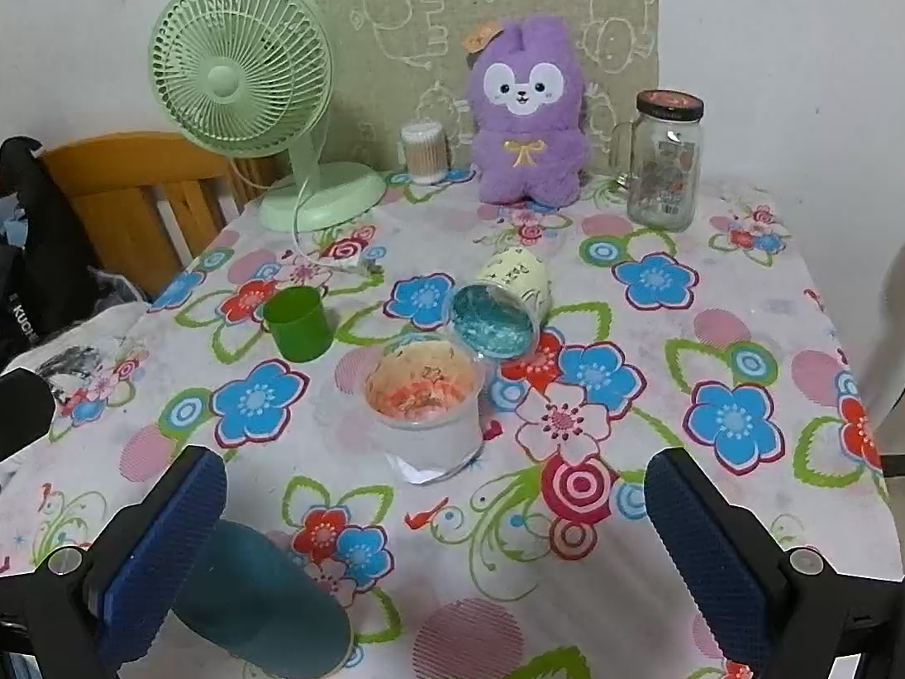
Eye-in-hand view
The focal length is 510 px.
In reality, the green cup at pixel <293, 313> is two inches wide.
Looking at the green desk fan at pixel <238, 49> and the purple plush toy at pixel <527, 83>, the one further back is the purple plush toy.
The green cup at pixel <293, 313> appears at a camera distance of seventeen inches.
